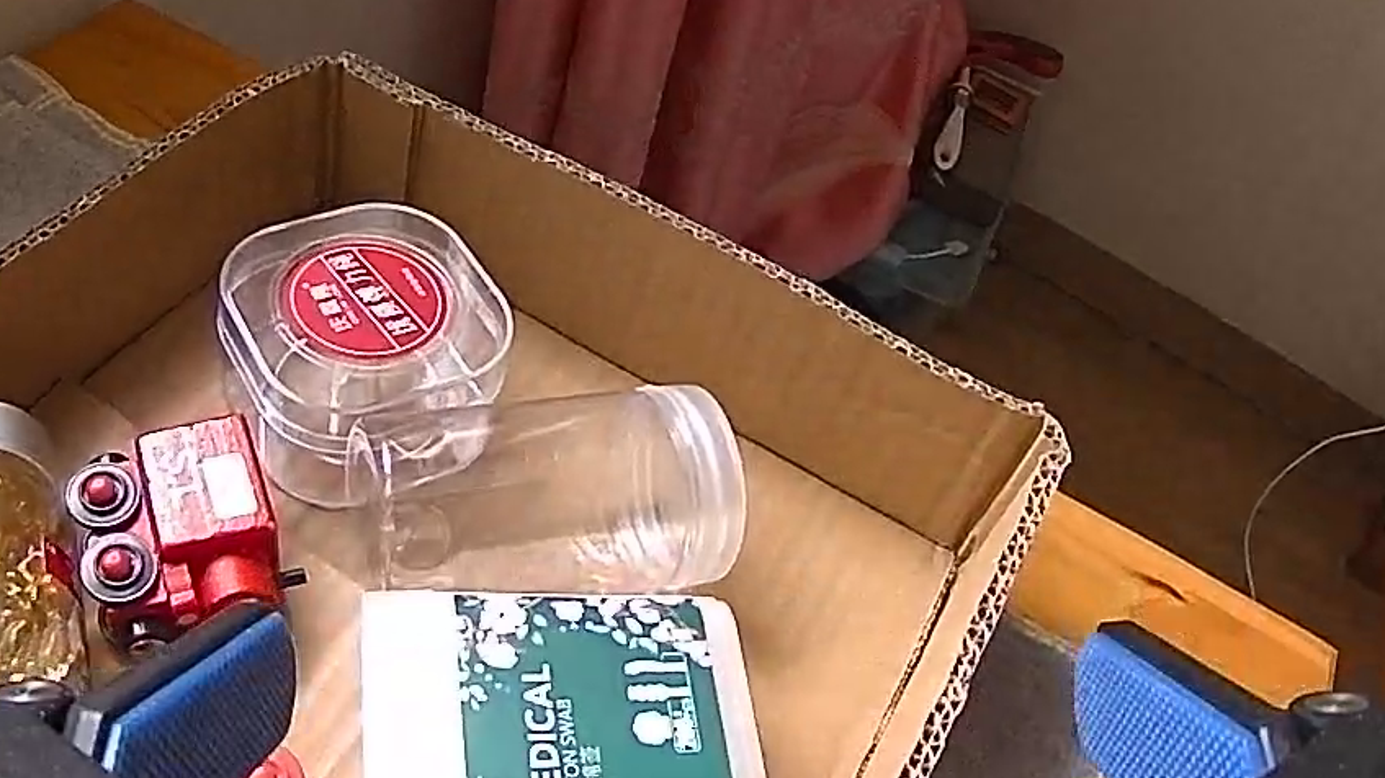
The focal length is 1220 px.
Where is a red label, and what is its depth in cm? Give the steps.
Position in the image: (363, 301)
Edges: (280, 299), (450, 299)
Size in the image = 450 − 280 = 170 px
Physical size ≈ 4.6 cm
Distance from the camera = focal length × physical size / size in the image = 1220 × 4.6 / 170 = 33.0 cm
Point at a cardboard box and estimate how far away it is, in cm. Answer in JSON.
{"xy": [898, 486], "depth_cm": 35.8}
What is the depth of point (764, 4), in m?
0.766
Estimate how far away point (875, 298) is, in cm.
111.5
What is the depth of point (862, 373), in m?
0.340
